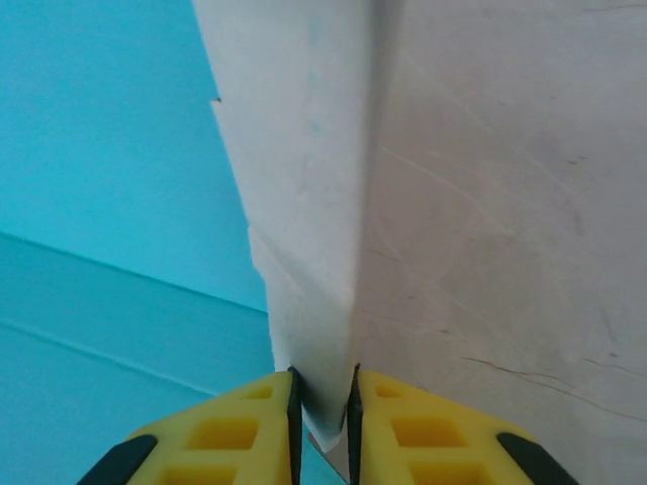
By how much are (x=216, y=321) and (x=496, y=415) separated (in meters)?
0.09

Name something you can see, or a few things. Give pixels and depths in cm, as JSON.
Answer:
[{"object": "teal panel", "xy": [101, 202], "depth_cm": 14.5}]

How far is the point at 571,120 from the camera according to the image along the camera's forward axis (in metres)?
0.10

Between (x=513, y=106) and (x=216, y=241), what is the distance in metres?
0.10

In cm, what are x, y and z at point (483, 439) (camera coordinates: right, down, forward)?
(2.5, 3.0, 6.0)

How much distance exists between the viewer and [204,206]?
0.13m

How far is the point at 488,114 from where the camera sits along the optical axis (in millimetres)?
111

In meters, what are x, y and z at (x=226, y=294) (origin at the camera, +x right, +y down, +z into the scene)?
(-0.031, 0.017, 0.133)

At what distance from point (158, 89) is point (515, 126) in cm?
11.5

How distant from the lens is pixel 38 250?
158 mm

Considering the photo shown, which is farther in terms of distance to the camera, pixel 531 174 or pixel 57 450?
pixel 57 450

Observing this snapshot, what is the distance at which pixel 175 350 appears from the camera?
130 mm

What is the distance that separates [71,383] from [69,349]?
0.47 inches

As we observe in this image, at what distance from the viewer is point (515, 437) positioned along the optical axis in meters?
0.06

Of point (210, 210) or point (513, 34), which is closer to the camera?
point (513, 34)

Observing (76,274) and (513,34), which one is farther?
(76,274)

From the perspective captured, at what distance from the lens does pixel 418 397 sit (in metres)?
0.07

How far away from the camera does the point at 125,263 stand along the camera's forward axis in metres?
0.15
